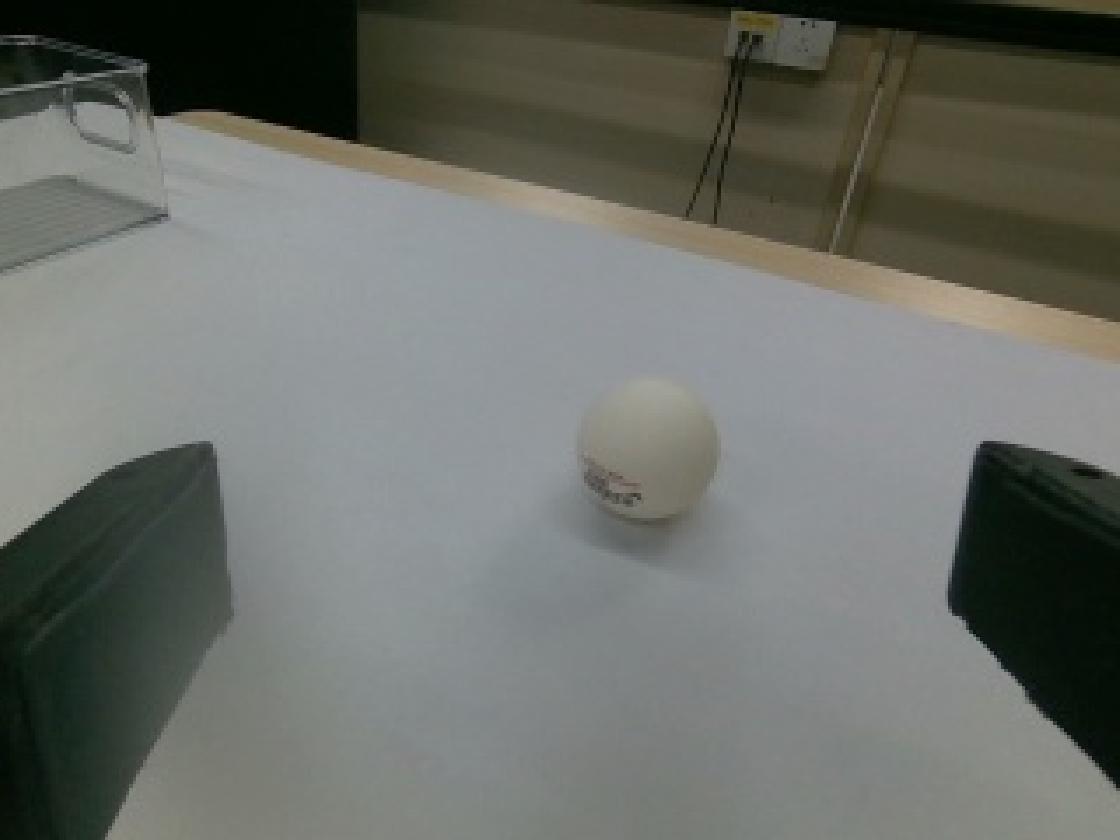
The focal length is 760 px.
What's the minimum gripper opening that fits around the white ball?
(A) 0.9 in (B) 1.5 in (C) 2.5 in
B
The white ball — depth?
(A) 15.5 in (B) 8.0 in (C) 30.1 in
B
